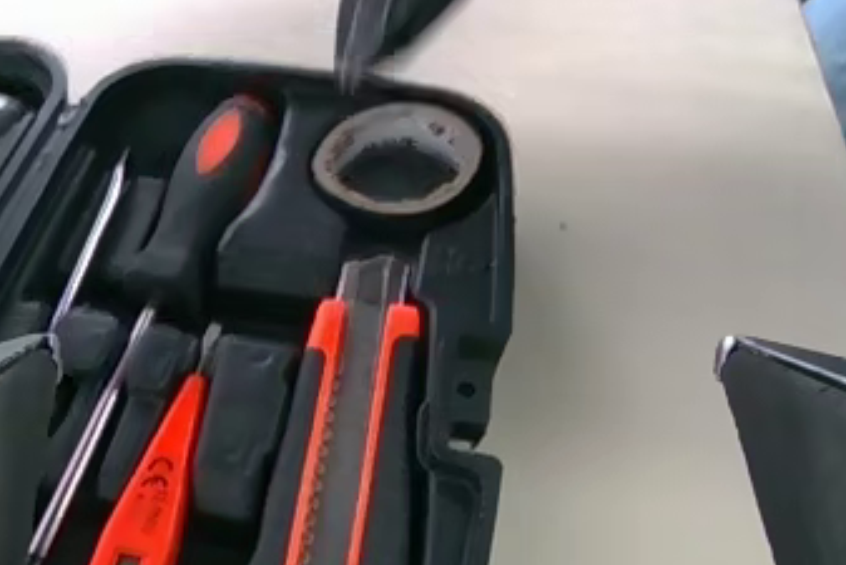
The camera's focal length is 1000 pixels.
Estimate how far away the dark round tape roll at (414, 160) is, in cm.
31.0
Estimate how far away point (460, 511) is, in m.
0.228
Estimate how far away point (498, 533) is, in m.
0.252
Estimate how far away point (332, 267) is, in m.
0.283
